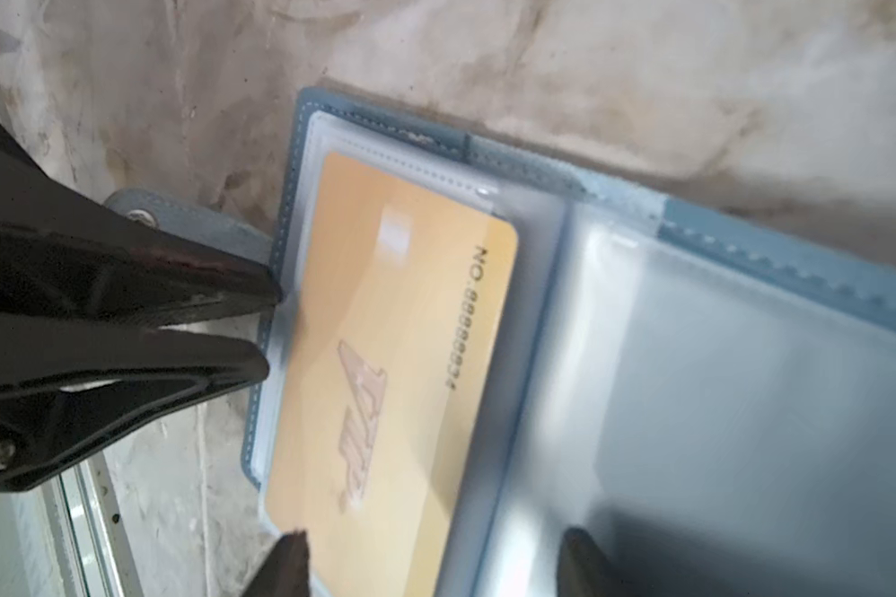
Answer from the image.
What do the fingertips have to move, sideways, up/down and forward/back, to reach the golden-yellow credit card located at (x=395, y=341)?
Answer:
6 mm left, 15 mm up and 33 mm forward
